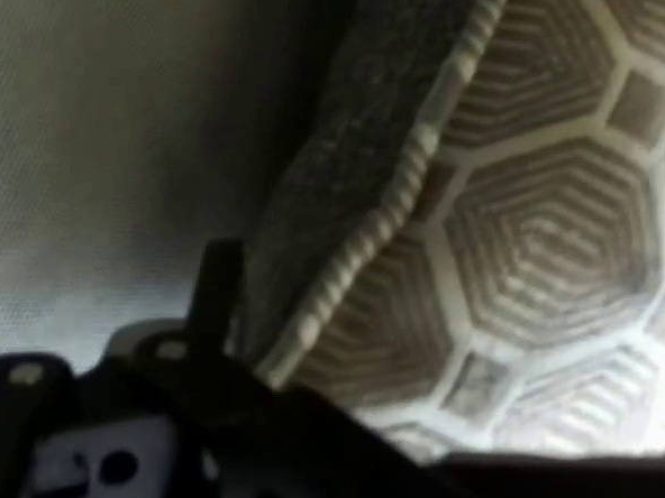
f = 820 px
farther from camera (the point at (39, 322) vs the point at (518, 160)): The point at (39, 322)
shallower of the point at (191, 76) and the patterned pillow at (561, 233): The patterned pillow at (561, 233)
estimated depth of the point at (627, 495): 9.4 cm
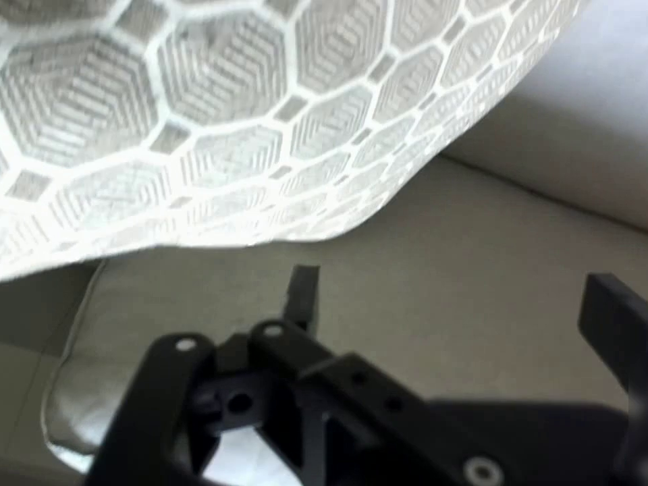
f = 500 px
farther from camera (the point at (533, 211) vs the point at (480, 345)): The point at (533, 211)
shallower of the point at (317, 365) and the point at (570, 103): The point at (317, 365)
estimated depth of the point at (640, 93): 53.1 cm
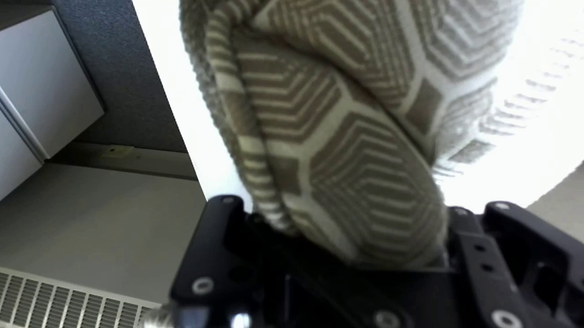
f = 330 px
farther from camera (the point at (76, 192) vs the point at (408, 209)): The point at (76, 192)
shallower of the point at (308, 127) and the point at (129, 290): The point at (308, 127)
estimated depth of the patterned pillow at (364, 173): 8.1 cm
